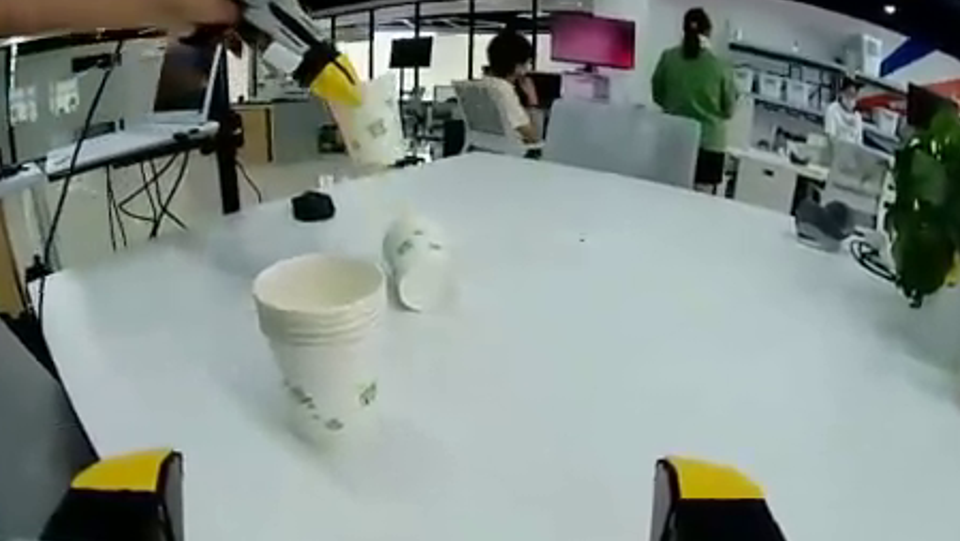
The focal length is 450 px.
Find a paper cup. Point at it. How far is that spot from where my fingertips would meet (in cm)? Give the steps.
Where the fingertips would meet: at (452, 428), depth ≈ 12.8 cm
Paper cup: at (373, 127), depth ≈ 40.8 cm
Ahead = object depth - fingertip depth = 40.8 - 12.8 = 28.0 cm
Right of the fingertips ≈ -5.0 cm
Down from the fingertips ≈ -16.5 cm
Straight-line distance = sqrt(ahead^2 + right^2 + down^2) = sqrt(28.0^2 + (-5.0)^2 + (-16.5)^2) = 32.9 cm
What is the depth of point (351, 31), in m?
5.554
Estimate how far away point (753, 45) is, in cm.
346.8
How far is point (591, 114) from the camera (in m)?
1.156
